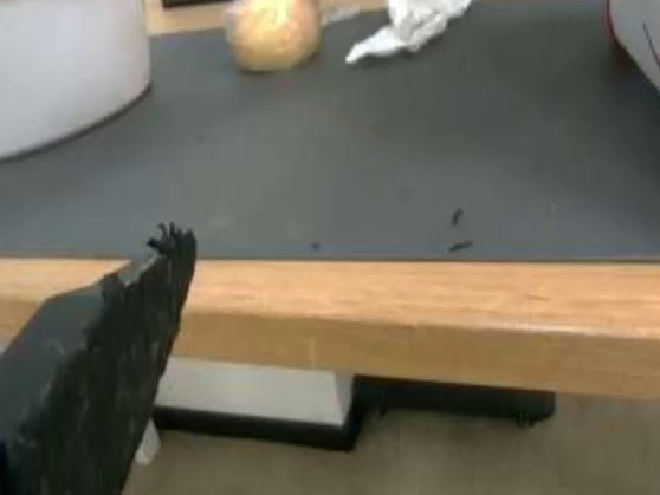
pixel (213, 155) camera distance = 40 cm.
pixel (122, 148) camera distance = 43 cm.
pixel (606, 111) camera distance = 33 cm.
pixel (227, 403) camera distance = 140 cm.
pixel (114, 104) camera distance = 48 cm.
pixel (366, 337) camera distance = 24 cm.
